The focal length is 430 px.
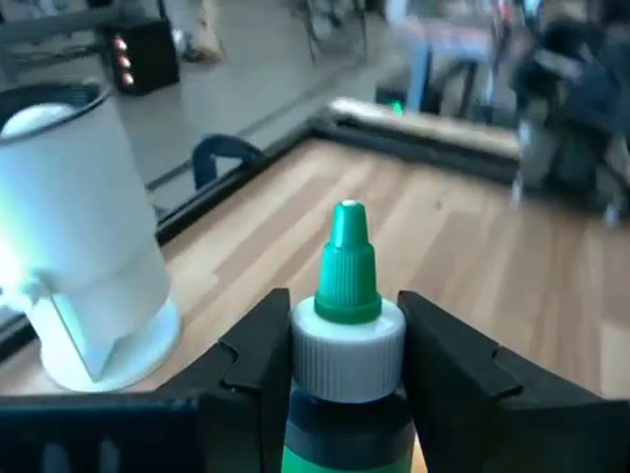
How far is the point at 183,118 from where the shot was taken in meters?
2.859

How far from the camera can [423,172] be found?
0.590 meters

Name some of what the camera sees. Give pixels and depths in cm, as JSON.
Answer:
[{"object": "green-capped bottle", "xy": [347, 344], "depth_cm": 8.4}]

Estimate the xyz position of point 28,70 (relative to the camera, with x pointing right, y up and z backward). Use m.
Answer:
(-2.051, 1.187, -3.016)

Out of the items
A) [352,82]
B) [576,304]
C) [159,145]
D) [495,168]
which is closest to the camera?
[576,304]

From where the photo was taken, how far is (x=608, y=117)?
31.1 cm

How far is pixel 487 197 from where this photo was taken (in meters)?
0.541

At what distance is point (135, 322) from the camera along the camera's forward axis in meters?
0.294

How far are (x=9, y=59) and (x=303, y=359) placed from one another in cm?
367.7

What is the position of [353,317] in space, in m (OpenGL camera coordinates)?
(0.008, -0.017, -0.088)

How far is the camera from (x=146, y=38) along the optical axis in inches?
121.70

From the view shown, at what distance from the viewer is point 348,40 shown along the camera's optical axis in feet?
14.752

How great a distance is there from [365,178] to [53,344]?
16.34 inches

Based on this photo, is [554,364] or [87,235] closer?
[87,235]

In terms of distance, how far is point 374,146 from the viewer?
637 millimetres

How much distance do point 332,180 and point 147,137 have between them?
2369mm

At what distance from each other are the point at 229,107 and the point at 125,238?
2.945 m

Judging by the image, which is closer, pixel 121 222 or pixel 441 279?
pixel 121 222
